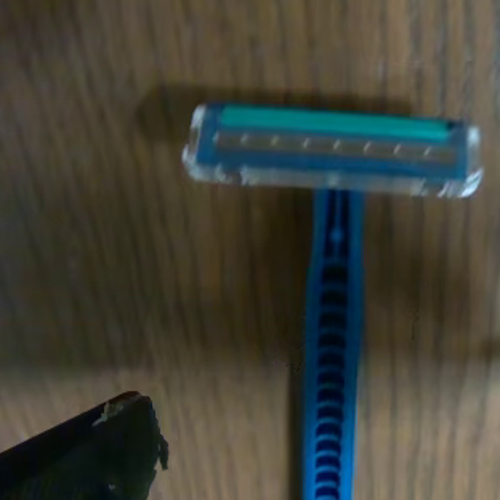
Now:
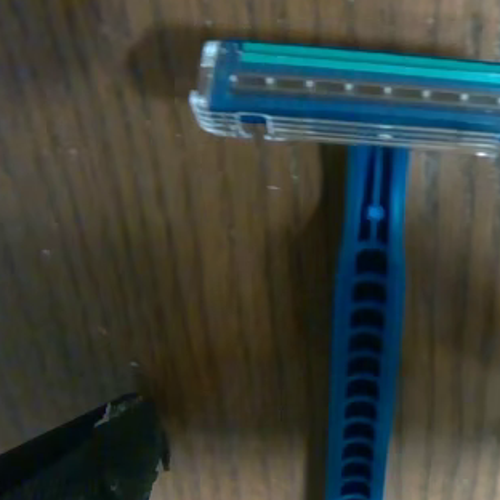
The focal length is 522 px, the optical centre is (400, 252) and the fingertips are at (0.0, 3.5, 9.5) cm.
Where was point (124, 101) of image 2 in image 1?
[134, 146]
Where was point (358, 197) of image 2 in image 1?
[323, 221]
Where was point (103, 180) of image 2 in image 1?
[118, 208]
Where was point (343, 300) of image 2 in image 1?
[313, 303]
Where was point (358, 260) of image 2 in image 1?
[323, 272]
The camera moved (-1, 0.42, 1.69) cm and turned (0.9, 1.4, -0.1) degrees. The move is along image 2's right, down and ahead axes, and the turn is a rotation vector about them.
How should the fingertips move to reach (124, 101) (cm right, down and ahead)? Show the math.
In image 1: (134, 146)
Lens distortion: small
With the camera's turn undone = (134, 146) rotated by (-0.9, -1.4, 0.1) degrees = (119, 153)
Parallax in y = 153 - 101 = 52 px
Pixels from centre = 153 - 252 = -99 px
Depth = (focal length * move down - pixels from centre * move ahead) / parallax = (522 * 0.42 - (-99) * 1.69) / 52 = (219.24 - (-167.31)) / 52 = 386.55 / 52 = 7.4 cm
Right of the camera = (x - centre x) * depth / focal length = (124 - 400) * 7.4 / 522 = -3.9 cm
Down from the camera = (y - centre y) * depth / focal length = (101 - 252) * 7.4 / 522 = -2.1 cm
From the fingertips = (right, down, depth) - fingertips = (-3.9, -2.1, 7.4) - (0.0, 3.5, 9.5) = (-3.9, -5.6, -2.1) cm
Would closing now pinch that exact spot? no
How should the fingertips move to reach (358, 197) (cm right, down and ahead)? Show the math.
In image 1: (323, 221)
Lens distortion: small
With the camera's turn undone = (323, 221) rotated by (-0.9, -1.4, 0.1) degrees = (310, 229)
Parallax in x = 310 - 358 = -48 px
Pixels from centre = 310 - 400 = -90 px
Depth = (focal length * move right - pixels from centre * move ahead) / parallax = (522 * (-1) - (-90) * 1.69) / (-48) = (-522 - (-152.1)) / (-48) = -369.9 / (-48) = 7.7 cm
Right of the camera = (x - centre x) * depth / focal length = (358 - 400) * 7.7 / 522 = -0.6 cm
Down from the camera = (y - centre y) * depth / focal length = (197 - 252) * 7.7 / 522 = -0.8 cm
From the fingertips = (right, down, depth) - fingertips = (-0.6, -0.8, 7.7) - (0.0, 3.5, 9.5) = (-0.6, -4.3, -1.8) cm
Would closing now pinch that exact spot? no
